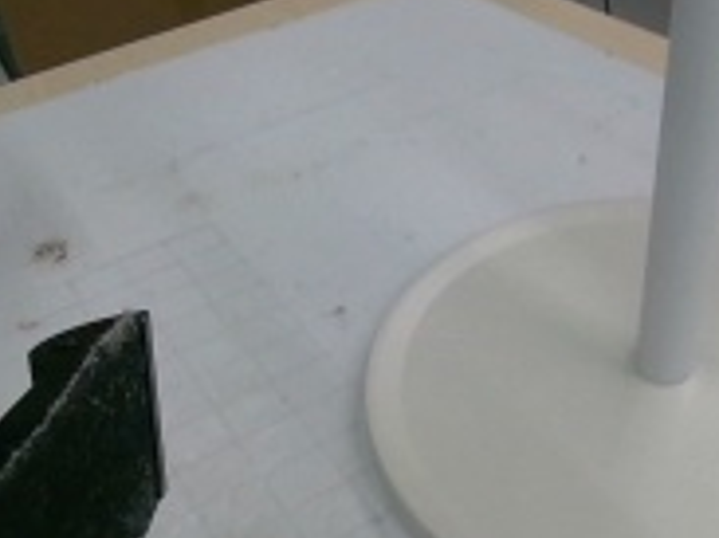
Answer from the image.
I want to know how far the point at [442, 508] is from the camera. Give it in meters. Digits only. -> 0.254
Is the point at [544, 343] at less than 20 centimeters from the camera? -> Nope.
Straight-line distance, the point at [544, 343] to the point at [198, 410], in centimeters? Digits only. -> 13.0
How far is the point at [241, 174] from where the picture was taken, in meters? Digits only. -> 0.451
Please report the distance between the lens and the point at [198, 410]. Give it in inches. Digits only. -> 12.5
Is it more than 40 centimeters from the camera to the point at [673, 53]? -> Nope.
